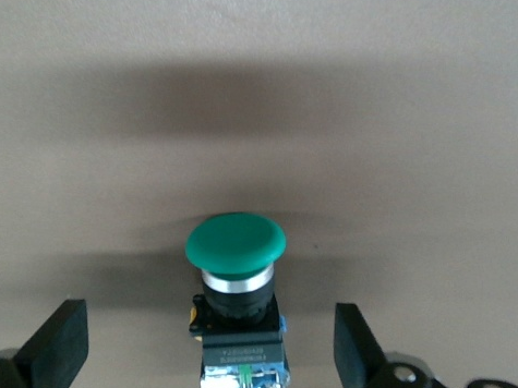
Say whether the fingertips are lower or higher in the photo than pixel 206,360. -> Higher
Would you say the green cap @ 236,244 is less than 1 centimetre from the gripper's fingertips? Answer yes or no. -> No
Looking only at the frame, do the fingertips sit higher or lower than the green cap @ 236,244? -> Lower
